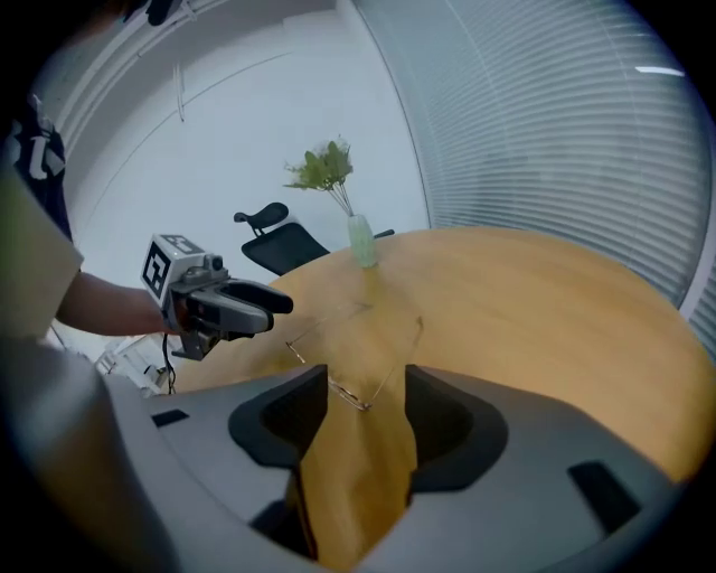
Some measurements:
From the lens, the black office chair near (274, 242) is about 87.4 centimetres away.
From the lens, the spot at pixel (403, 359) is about 17.2 centimetres away.
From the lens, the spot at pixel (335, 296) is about 34.2 centimetres away.
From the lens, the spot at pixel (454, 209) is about 71.2 centimetres away.
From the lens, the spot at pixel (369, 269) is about 40.9 centimetres away.
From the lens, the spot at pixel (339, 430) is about 12.4 centimetres away.
